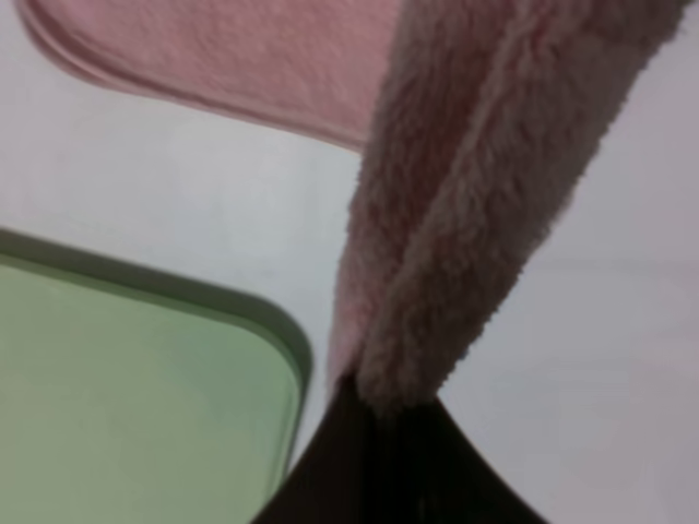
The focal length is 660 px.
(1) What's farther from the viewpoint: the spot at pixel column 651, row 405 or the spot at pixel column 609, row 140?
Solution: the spot at pixel column 651, row 405
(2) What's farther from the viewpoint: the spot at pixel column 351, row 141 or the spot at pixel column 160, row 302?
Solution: the spot at pixel column 160, row 302
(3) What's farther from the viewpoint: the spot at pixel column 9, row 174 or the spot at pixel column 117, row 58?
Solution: the spot at pixel column 9, row 174
